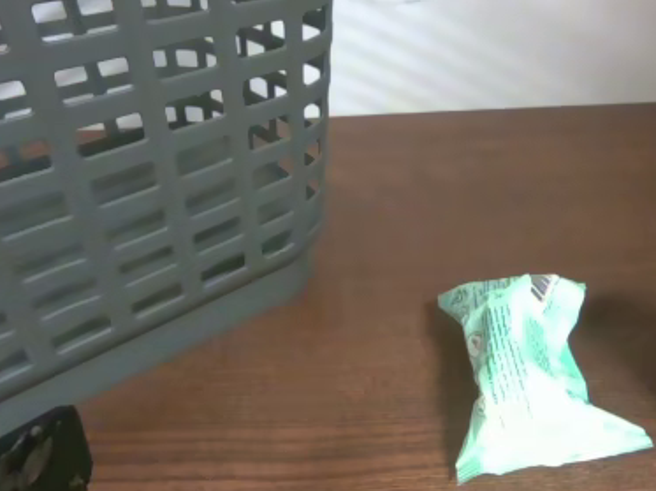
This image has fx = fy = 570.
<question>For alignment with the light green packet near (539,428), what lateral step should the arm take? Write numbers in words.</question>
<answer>Right: six centimetres</answer>
